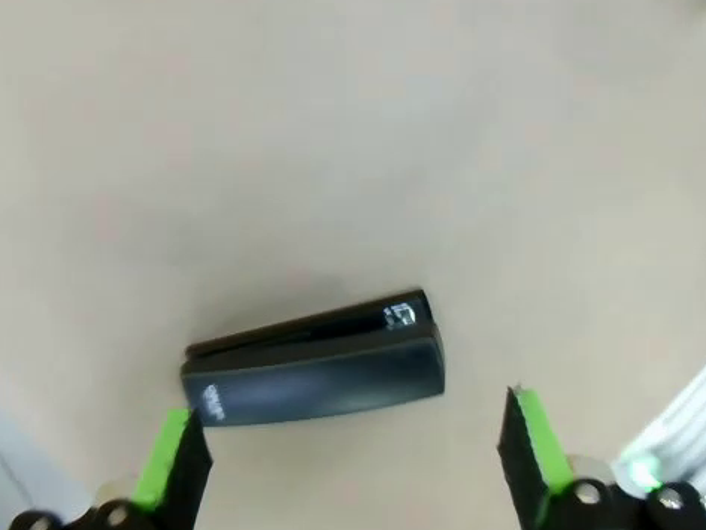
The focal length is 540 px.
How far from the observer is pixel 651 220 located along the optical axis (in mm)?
289

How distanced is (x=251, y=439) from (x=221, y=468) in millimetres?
25

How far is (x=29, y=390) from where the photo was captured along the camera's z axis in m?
0.255

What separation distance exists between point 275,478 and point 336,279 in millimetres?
119

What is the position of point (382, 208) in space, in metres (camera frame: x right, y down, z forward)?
(0.015, -0.028, 0.264)

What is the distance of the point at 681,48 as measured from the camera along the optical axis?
272 millimetres

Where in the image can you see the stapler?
(314, 379)

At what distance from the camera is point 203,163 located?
9.72 inches

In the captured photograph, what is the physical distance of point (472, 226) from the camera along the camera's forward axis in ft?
0.894

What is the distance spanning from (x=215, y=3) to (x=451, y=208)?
0.506ft

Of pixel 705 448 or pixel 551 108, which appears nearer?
pixel 551 108

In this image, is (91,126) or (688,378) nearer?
(91,126)

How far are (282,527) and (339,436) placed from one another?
2.78 inches

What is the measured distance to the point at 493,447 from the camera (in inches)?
11.86

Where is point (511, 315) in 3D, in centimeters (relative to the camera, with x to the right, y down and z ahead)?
(8.6, 2.8, 28.6)

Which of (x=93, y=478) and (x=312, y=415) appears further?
(x=93, y=478)

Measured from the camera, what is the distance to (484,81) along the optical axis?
259 millimetres

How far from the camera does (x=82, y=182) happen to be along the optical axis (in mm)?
240
